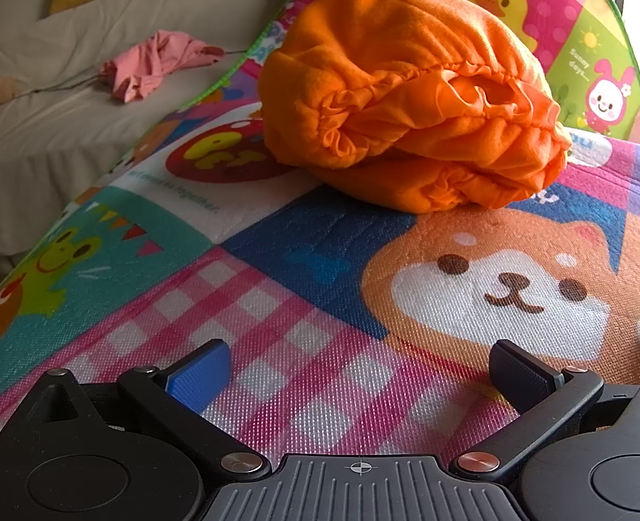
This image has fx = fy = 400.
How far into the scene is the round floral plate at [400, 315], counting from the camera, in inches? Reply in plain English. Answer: This image doesn't seem to have a round floral plate in it.
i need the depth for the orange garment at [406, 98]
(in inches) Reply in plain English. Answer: The depth is 6.6 inches.
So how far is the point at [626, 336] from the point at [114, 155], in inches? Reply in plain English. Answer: I get 30.2 inches.
